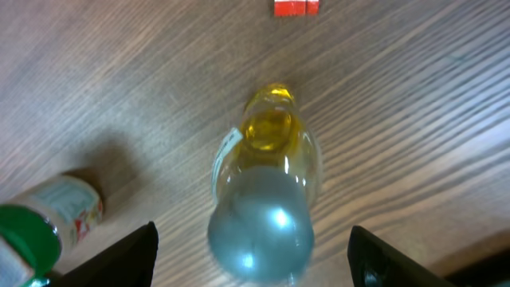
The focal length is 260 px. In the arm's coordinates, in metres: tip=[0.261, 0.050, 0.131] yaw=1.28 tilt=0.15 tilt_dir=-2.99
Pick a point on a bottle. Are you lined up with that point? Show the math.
Bottle: pixel (52, 214)
Spot straight below the gripper: (263, 136)
Offset right in the picture ≈ -0.170 m
Offset up in the picture ≈ -0.056 m
Picture right, in the arm's axes = (cos(yaw), sin(yaw)) = (cos(1.28), sin(1.28)) = (0.287, 0.958)
Picture up, in the arm's axes = (-sin(yaw), cos(yaw)) = (-0.958, 0.287)
Move = offset right × picture right + offset up × picture up = -0.170 × (0.287, 0.958) + (-0.056) × (-0.958, 0.287) = (0.005, -0.179) m
Target = tip + move = (0.261, 0.050) + (0.005, -0.179) = (0.266, -0.129) m
Length of the move = √(0.005² + (-0.179)²) = 0.179 m
Lined up (within 0.02 m)? 0.179 ≥ 0.02, so no
